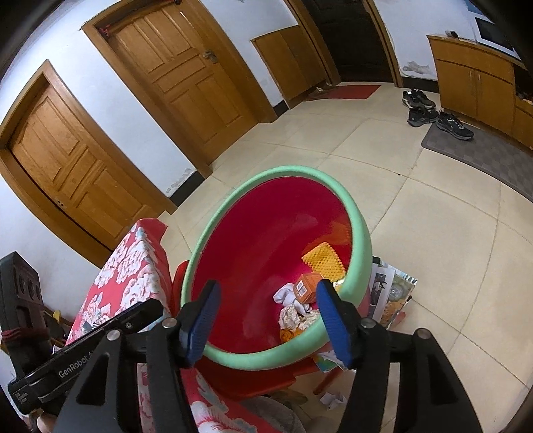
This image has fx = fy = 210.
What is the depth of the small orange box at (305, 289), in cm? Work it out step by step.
True size ~ 6.3 cm
Edges: (301, 303), (311, 272)
Size in the image = sqrt((311 - 301)**2 + (303 - 272)**2) = 33 px
Depth = focal length * true size / size in the image = 210 * 6.3 / 33 = 40.1 cm
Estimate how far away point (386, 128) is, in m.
1.029
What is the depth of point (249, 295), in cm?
37.2
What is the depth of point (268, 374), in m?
0.251
